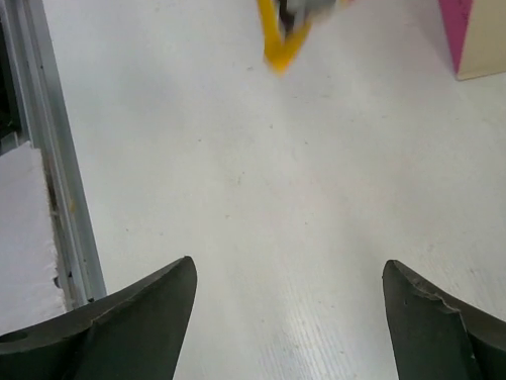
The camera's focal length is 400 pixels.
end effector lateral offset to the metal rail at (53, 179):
25.9 cm left
